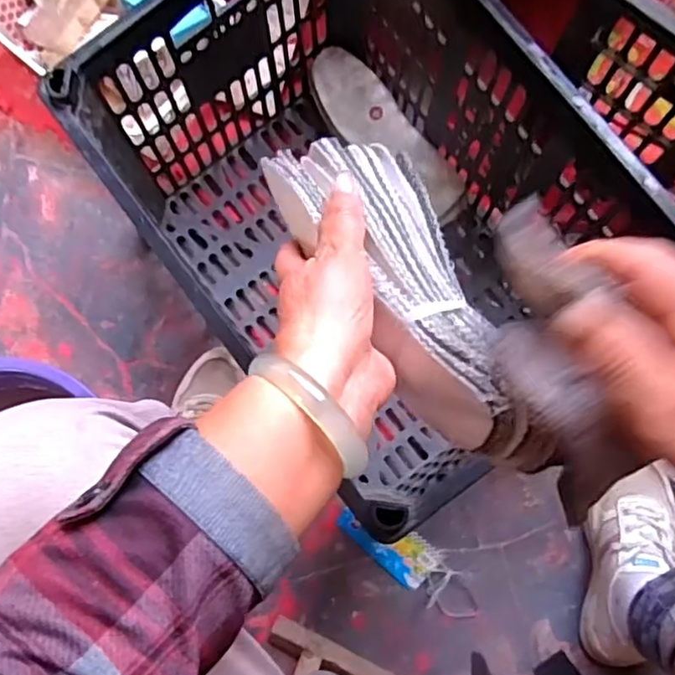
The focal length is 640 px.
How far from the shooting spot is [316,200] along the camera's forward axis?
14.93 inches

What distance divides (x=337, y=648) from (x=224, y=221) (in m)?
0.533

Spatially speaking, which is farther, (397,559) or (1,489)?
(397,559)

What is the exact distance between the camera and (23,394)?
29.65 inches

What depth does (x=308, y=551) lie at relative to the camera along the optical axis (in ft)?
2.416

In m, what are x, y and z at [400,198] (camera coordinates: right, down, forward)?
(0.034, -0.075, 0.381)

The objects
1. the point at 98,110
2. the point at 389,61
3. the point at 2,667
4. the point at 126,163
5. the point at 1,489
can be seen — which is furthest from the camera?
the point at 389,61

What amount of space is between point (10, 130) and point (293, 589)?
701 millimetres

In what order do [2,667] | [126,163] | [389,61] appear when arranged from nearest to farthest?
[2,667]
[126,163]
[389,61]

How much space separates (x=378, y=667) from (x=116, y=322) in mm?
524

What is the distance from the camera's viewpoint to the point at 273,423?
11.09 inches

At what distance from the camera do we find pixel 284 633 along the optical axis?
2.297ft

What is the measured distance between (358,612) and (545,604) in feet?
0.709

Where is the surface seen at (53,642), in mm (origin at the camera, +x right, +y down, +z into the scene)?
(-112, 120, 232)

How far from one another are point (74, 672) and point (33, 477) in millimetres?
104

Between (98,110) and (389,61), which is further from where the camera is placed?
(389,61)

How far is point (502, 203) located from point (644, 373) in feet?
1.707

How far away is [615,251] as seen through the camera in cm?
27.4

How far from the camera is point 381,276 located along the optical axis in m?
0.357

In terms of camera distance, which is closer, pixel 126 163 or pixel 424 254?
pixel 424 254

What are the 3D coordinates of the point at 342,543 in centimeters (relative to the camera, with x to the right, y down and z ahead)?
(0.6, 25.0, 74.6)

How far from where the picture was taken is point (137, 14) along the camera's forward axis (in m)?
0.590

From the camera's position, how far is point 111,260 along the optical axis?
0.826m
